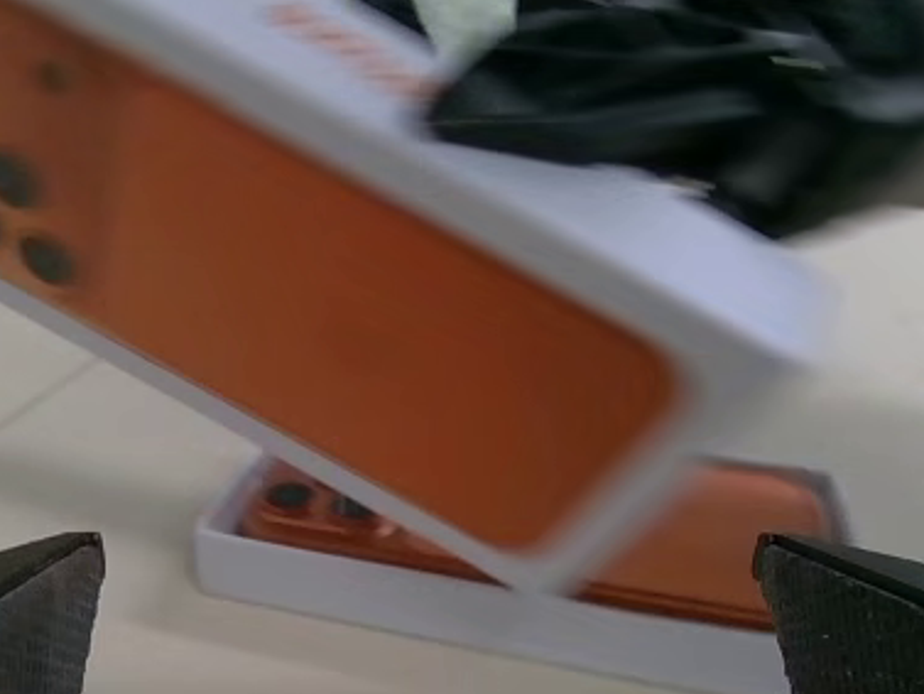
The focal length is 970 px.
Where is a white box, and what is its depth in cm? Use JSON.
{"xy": [131, 114], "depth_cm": 16.2}
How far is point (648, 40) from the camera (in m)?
0.160
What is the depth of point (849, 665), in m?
0.084
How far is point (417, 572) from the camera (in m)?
0.245
